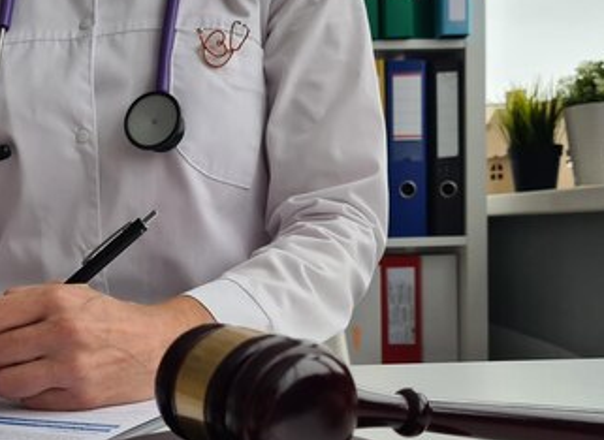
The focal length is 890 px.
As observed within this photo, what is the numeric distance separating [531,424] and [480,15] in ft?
5.18

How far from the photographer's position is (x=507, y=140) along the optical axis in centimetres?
198

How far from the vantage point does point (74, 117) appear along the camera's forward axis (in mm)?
971

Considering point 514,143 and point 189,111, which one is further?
point 514,143

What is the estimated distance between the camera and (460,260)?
1933mm

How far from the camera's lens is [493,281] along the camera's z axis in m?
2.12

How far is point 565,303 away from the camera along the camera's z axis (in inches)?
69.1

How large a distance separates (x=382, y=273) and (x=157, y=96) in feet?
3.41

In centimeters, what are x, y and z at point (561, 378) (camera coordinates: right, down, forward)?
(21, 13, 76)

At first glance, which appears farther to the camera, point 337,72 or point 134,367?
point 337,72

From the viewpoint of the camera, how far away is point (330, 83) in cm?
97

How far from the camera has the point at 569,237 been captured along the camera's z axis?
1.75 meters

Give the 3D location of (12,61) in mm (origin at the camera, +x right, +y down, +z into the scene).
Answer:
(-327, -180, 994)

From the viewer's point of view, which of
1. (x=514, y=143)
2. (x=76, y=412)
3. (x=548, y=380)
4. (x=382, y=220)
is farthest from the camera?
(x=514, y=143)

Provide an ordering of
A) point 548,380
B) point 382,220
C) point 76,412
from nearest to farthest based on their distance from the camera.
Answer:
1. point 76,412
2. point 548,380
3. point 382,220

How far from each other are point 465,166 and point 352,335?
1.37ft

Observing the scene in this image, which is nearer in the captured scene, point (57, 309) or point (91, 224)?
point (57, 309)

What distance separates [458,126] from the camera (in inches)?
74.6

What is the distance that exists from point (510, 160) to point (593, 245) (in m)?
0.38

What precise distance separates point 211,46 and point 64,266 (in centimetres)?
29

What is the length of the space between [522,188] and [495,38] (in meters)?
0.45

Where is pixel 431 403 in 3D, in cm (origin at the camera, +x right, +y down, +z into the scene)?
(6, 9, 43)

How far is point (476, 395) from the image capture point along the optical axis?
677mm
